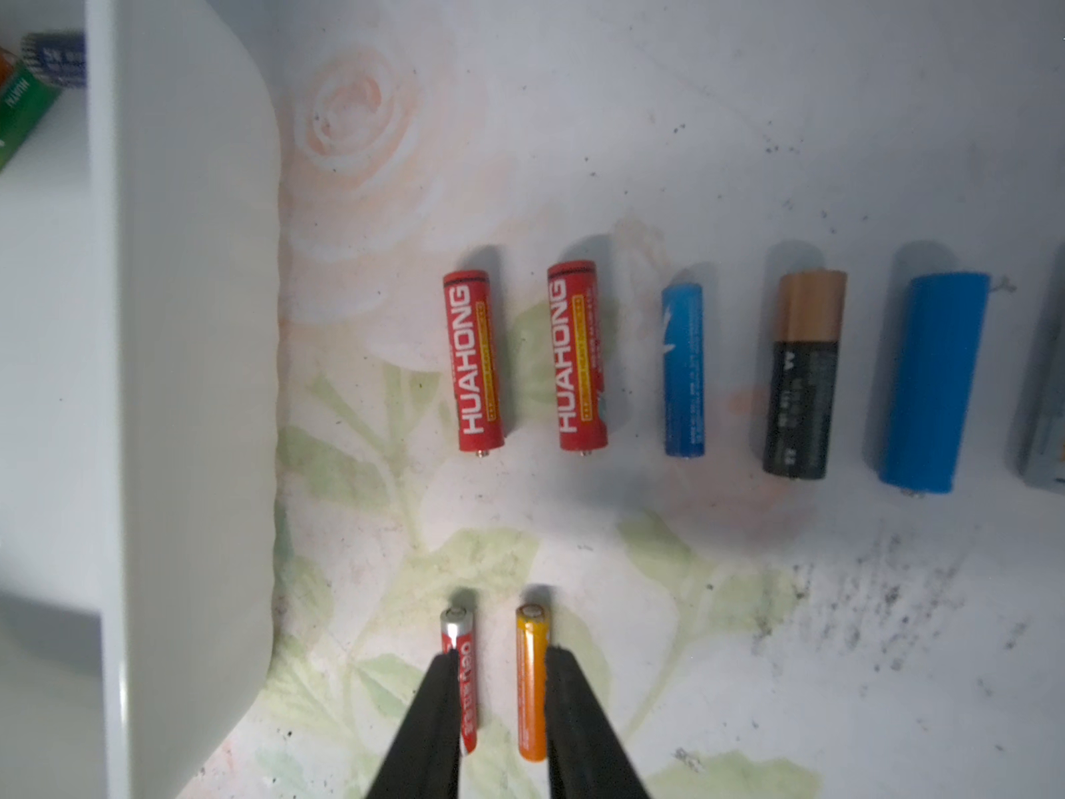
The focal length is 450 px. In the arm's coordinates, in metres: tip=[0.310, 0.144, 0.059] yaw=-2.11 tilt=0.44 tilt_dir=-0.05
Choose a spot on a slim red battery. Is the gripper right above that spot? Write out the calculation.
Slim red battery: pixel (456, 620)
Where the gripper would land: (521, 570)
Gap right in the picture ≈ -0.019 m
Gap up in the picture ≈ -0.014 m
Picture right, in the arm's axes = (cos(yaw), sin(yaw)) = (cos(-2.11), sin(-2.11)) = (-0.513, -0.858)
Picture up, in the arm's axes = (-sin(yaw), cos(yaw)) = (0.858, -0.513)
Move = gap right * picture right + gap up * picture up = -0.019 * (-0.513, -0.858) + (-0.014) * (0.858, -0.513) = (-0.002, 0.023) m
Target = tip + move = (0.310, 0.144) + (-0.002, 0.023) = (0.308, 0.167) m
Distance to move = sqrt((-0.002)^2 + 0.023^2) = 0.023 m
Lined up (within 0.02 m)? 0.023 >= 0.02, so no
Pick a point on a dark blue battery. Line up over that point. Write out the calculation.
Dark blue battery: pixel (682, 297)
Where the gripper would land: (521, 570)
Gap right in the picture ≈ 0.043 m
Gap up in the picture ≈ 0.077 m
Picture right, in the arm's axes = (cos(yaw), sin(yaw)) = (cos(-2.11), sin(-2.11)) = (-0.513, -0.858)
Picture up, in the arm's axes = (-sin(yaw), cos(yaw)) = (0.858, -0.513)
Move = gap right * picture right + gap up * picture up = 0.043 * (-0.513, -0.858) + 0.077 * (0.858, -0.513) = (0.044, -0.076) m
Target = tip + move = (0.310, 0.144) + (0.044, -0.076) = (0.354, 0.068) m
Distance to move = sqrt(0.044^2 + (-0.076)^2) = 0.088 m
Already lined up (within 0.02 m)? 0.088 >= 0.02, so no
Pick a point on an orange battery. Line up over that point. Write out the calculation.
Orange battery: pixel (532, 617)
Where the gripper would land: (521, 570)
Gap right in the picture ≈ 0.005 m
Gap up in the picture ≈ -0.010 m
Picture right, in the arm's axes = (cos(yaw), sin(yaw)) = (cos(-2.11), sin(-2.11)) = (-0.513, -0.858)
Picture up, in the arm's axes = (-sin(yaw), cos(yaw)) = (0.858, -0.513)
Move = gap right * picture right + gap up * picture up = 0.005 * (-0.513, -0.858) + (-0.010) * (0.858, -0.513) = (-0.011, 0.001) m
Target = tip + move = (0.310, 0.144) + (-0.011, 0.001) = (0.299, 0.145) m
Distance to move = sqrt((-0.011)^2 + 0.001^2) = 0.011 m
Already lined up (within 0.02 m)? 0.011 < 0.02, so yes
